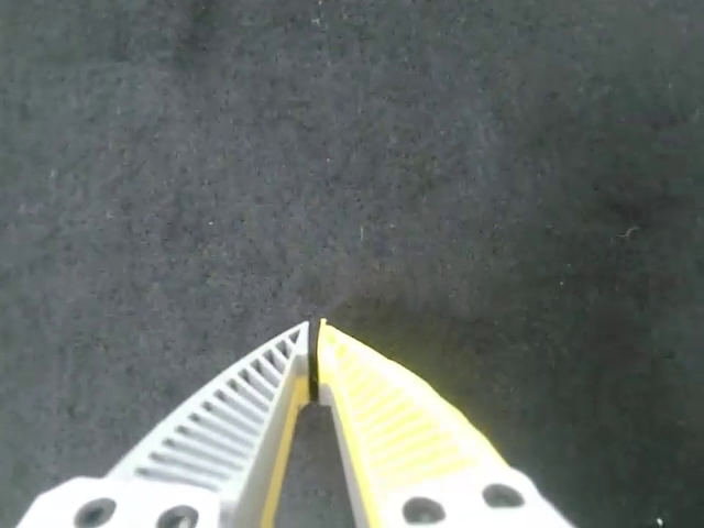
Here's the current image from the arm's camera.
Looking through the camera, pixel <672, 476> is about 13 cm away.
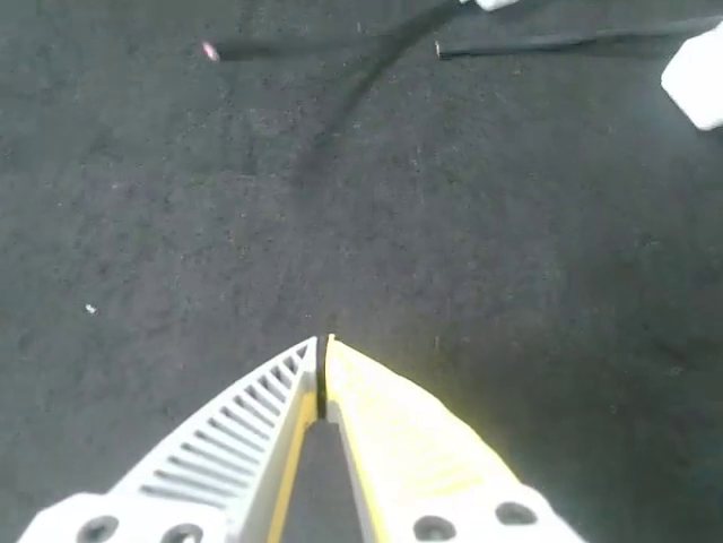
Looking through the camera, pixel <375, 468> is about 8 cm away.
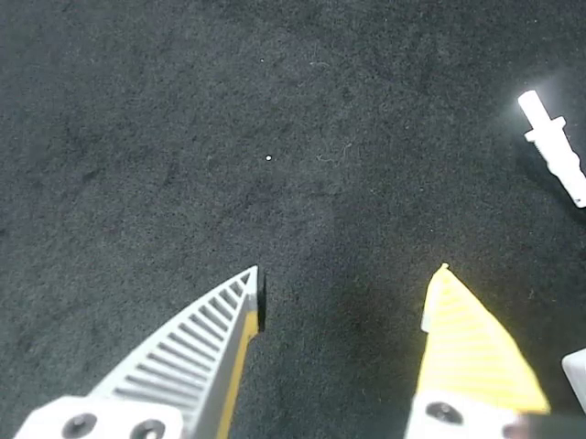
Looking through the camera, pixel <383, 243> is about 18 cm away.
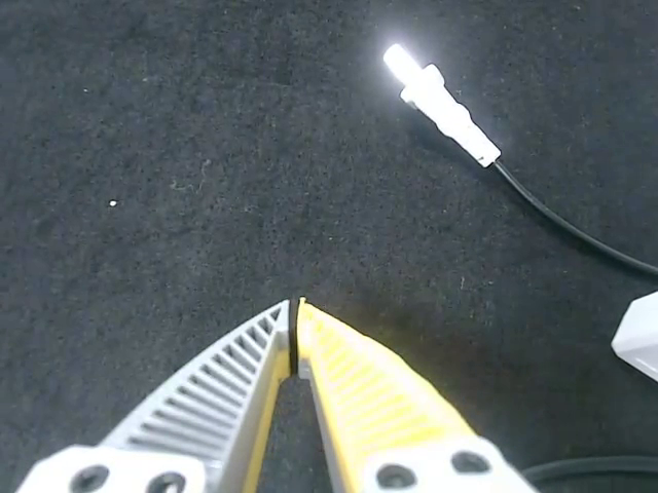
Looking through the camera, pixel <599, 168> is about 17 cm away.
